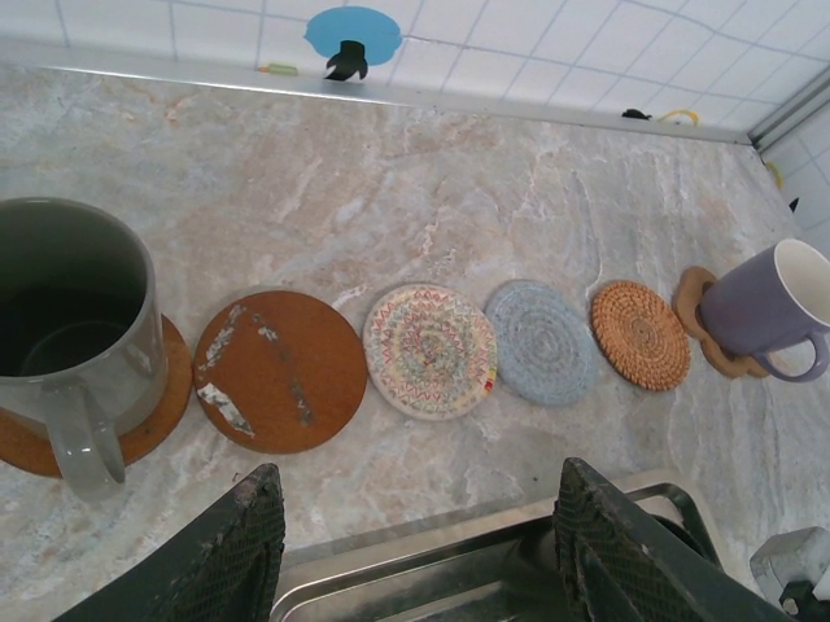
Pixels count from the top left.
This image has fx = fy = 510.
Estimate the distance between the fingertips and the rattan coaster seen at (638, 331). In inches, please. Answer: 16
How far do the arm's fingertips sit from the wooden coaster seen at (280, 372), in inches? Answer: 10
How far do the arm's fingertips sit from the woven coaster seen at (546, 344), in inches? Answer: 13
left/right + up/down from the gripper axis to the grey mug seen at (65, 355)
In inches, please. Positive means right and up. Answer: (-8, -3)
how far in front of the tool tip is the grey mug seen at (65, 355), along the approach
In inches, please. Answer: 7
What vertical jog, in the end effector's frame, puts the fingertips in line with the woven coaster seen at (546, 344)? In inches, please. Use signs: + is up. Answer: -6
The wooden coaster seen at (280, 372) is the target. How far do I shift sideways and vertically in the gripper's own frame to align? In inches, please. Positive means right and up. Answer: (-3, -4)
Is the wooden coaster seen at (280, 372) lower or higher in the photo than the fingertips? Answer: higher
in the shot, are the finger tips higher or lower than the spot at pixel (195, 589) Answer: higher
